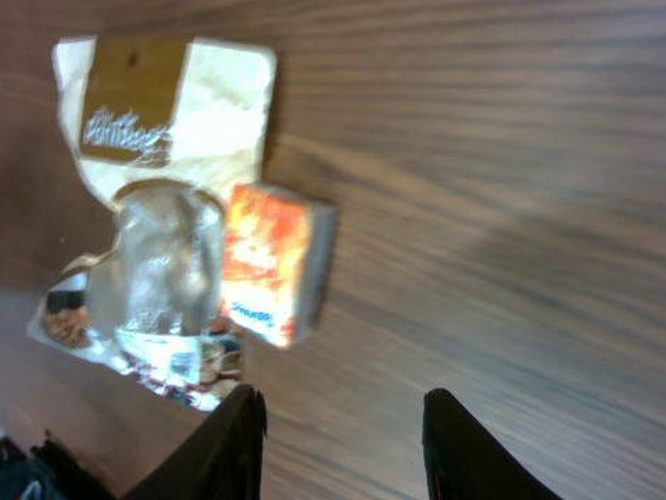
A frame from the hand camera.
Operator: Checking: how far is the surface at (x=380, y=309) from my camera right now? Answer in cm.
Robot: About 22 centimeters
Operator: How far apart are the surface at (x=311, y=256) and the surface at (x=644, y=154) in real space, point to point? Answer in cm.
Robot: About 14 centimeters
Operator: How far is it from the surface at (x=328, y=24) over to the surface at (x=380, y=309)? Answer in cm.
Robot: About 14 centimeters
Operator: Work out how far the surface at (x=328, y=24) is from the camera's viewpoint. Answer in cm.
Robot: About 21 centimeters
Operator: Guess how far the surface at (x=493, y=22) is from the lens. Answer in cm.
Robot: About 17 centimeters
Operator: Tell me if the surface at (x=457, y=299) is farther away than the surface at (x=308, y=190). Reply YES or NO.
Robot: NO
